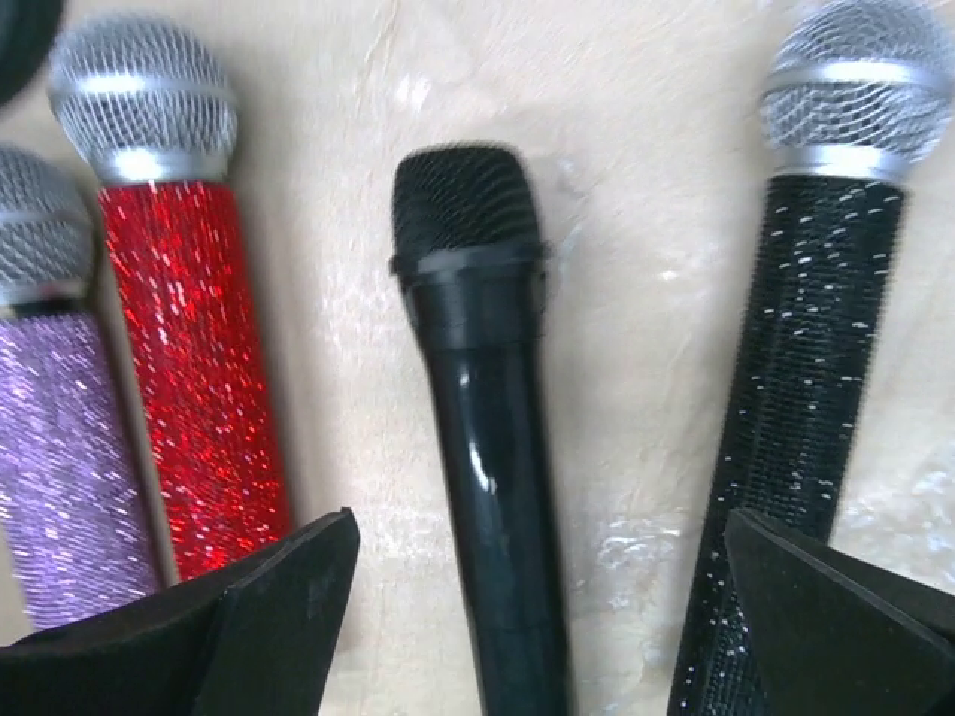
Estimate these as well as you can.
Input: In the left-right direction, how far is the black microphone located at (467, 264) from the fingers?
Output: 2.0 centimeters to the left
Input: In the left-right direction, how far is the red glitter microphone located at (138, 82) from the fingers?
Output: 11.5 centimeters to the left
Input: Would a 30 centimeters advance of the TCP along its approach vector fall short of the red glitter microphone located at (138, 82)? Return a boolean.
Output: false
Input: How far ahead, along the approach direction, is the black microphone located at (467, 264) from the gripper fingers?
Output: 6.6 centimeters
